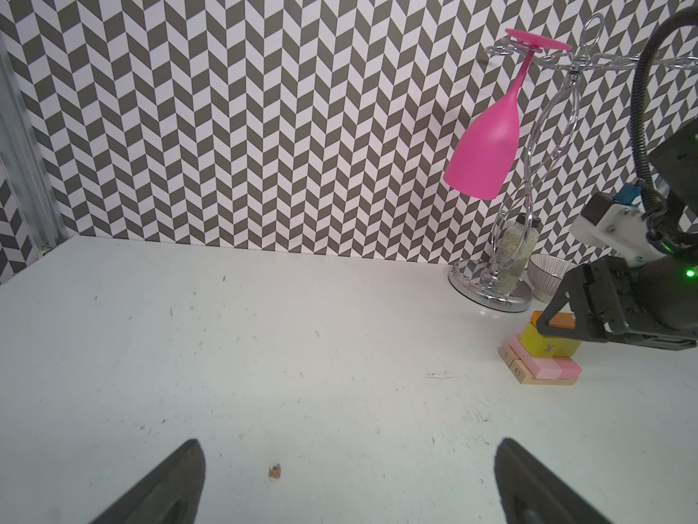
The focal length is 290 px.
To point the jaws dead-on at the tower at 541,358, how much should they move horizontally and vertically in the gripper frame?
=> 24.1 centimetres to the right and 14.4 centimetres down.
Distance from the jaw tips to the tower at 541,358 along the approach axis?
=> 22.1 centimetres.
